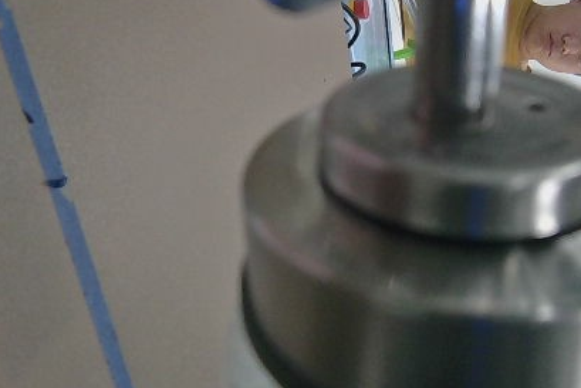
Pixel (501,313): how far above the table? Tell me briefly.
Its height is 178 millimeters.

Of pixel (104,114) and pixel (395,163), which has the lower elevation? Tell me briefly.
It's pixel (104,114).

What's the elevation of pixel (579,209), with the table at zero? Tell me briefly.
It's 198 millimeters up.

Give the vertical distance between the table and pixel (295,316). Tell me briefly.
It's 121 millimeters up.

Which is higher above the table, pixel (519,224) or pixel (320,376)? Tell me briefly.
It's pixel (519,224).

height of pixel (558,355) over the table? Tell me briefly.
It's 191 millimeters up.

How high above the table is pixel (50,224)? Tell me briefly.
It's 0 millimeters up.

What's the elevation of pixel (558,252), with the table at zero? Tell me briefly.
It's 192 millimeters up.

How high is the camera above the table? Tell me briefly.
It's 192 millimeters up.

